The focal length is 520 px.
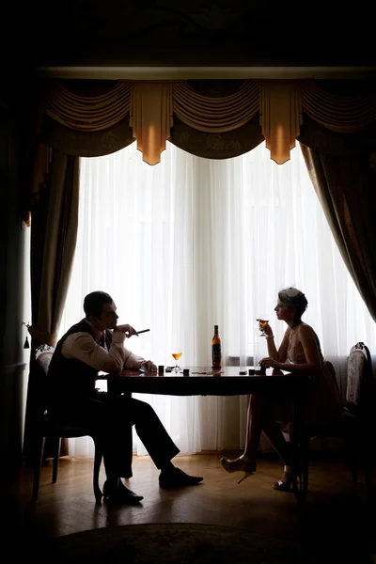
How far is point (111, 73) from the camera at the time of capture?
3.80 m

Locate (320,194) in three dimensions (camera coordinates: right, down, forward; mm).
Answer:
(975, -649, 3811)

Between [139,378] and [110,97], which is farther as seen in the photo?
[110,97]

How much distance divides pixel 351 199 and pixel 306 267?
59cm

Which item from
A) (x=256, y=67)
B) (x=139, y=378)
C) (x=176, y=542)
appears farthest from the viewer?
(x=256, y=67)

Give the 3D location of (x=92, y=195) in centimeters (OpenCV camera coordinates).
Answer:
(-74, -67, 398)

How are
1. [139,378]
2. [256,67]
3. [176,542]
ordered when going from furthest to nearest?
[256,67] → [139,378] → [176,542]

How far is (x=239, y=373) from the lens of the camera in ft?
9.52

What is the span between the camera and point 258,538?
7.48 feet

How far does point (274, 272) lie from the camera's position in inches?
154

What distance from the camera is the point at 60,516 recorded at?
8.38 ft

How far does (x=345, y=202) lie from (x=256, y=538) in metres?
2.45

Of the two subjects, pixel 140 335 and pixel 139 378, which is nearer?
pixel 139 378

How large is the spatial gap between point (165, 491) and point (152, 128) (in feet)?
8.00

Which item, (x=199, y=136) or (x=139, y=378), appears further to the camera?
(x=199, y=136)

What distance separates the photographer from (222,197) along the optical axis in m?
4.02

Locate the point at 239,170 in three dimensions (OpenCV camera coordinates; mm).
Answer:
(400, -869, 4027)

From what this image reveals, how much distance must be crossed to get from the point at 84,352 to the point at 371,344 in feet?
7.26

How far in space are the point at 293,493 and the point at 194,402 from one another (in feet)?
3.67

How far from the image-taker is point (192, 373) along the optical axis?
9.61ft

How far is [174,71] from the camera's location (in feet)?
12.4

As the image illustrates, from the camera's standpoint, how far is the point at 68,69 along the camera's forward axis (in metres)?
3.75

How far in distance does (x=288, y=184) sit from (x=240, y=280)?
2.71 feet
